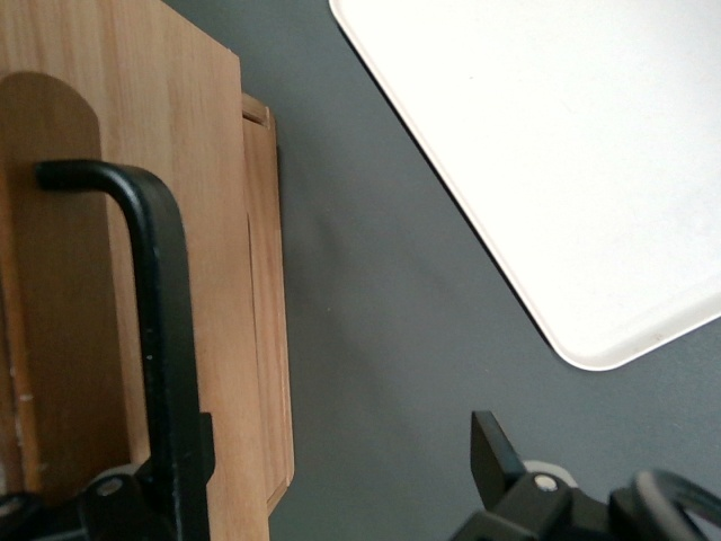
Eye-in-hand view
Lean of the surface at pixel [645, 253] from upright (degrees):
89
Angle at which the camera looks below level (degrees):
74
